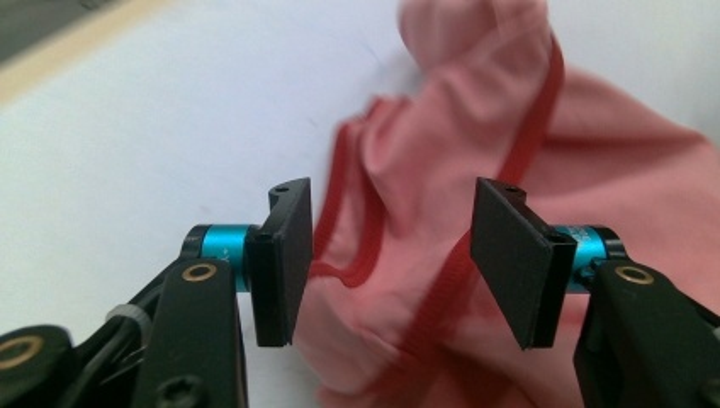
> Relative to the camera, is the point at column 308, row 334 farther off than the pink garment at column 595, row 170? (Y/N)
N
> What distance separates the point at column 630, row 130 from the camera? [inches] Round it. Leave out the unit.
7
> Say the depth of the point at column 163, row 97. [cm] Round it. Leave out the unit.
22
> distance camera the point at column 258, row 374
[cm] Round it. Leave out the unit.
14
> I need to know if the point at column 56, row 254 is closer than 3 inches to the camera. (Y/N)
N
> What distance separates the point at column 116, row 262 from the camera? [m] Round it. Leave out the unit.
0.16
